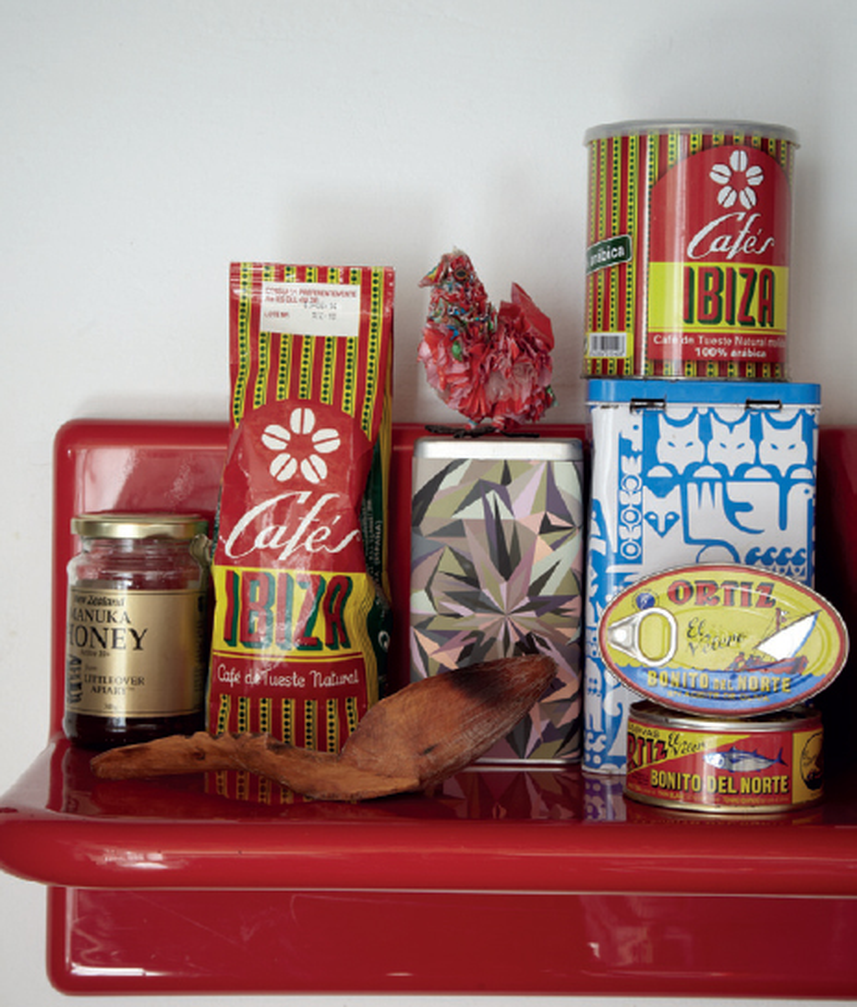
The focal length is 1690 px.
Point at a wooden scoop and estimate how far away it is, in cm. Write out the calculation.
Location: (374, 747)
Endpoints: (100, 776), (540, 695)
Apparent span = √((540 − 100)² + (776 − 695)²) = 447 px
Actual span ≈ 19.1 cm
Distance from the camera = focal length × actual span / apparent span = 1690 × 19.1 / 447 = 72.2 cm
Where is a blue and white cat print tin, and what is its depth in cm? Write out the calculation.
Location: (691, 505)
Endpoints: (584, 767), (754, 383)
Apparent span = √((754 − 584)² + (767 − 383)²) = 420 px
Actual span ≈ 18.7 cm
Distance from the camera = focal length × actual span / apparent span = 1690 × 18.7 / 420 = 75.2 cm
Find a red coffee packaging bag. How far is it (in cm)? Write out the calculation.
Location: (301, 510)
Endpoints: (283, 799), (316, 266)
Apparent span = √((316 − 283)² + (799 − 266)²) = 534 px
Actual span ≈ 24.5 cm
Distance from the camera = focal length × actual span / apparent span = 1690 × 24.5 / 534 = 77.5 cm
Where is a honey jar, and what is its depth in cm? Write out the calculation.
Location: (135, 629)
Endpoints: (126, 743), (144, 514)
Apparent span = √((144 − 126)² + (743 − 514)²) = 230 px
Actual span ≈ 10.4 cm
Distance from the camera = focal length × actual span / apparent span = 1690 × 10.4 / 230 = 76.4 cm
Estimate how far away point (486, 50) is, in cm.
85.8
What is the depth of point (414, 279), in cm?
86.2
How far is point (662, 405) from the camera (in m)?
0.748
